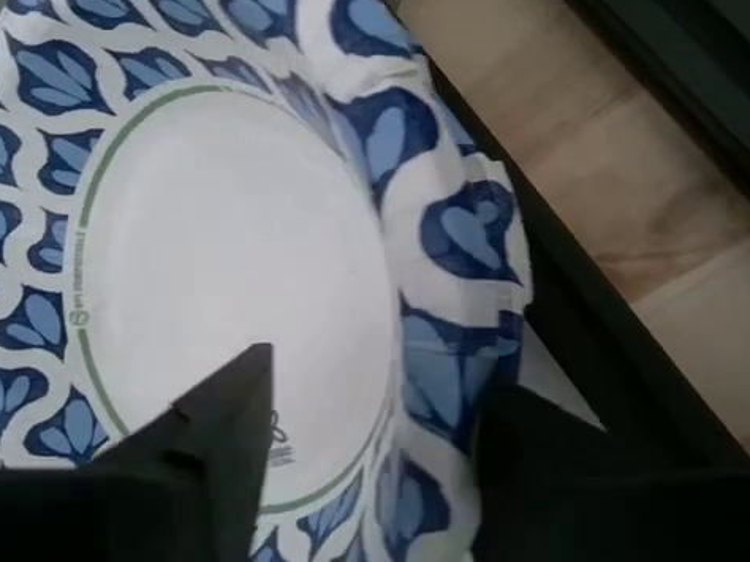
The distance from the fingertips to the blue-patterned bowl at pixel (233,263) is 0.070 m.
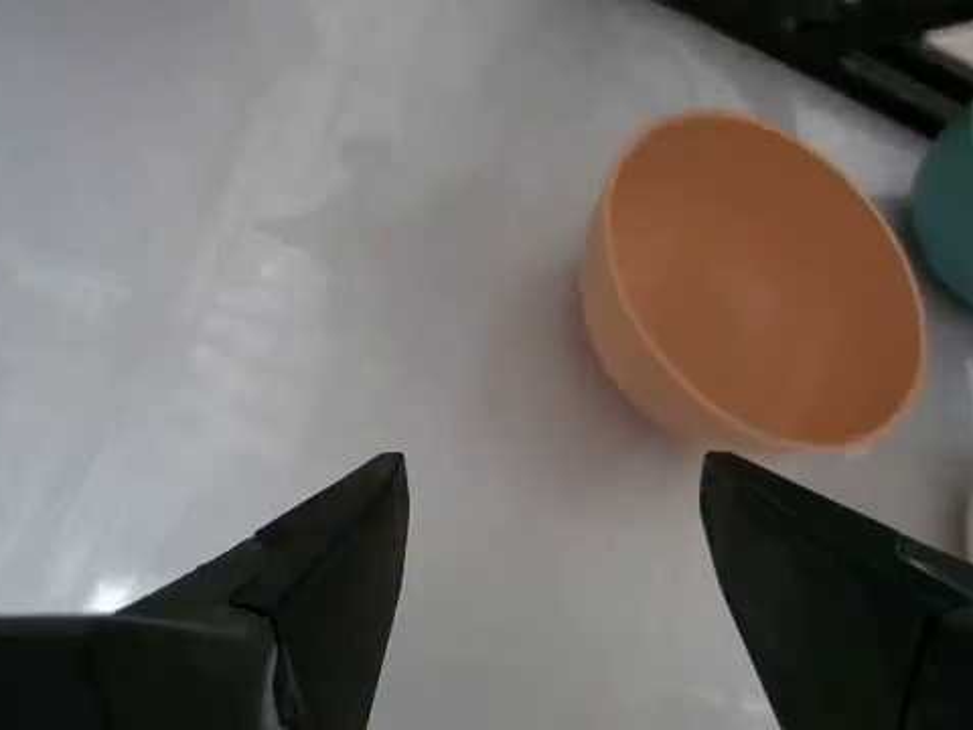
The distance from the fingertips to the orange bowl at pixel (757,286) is 0.239 m.
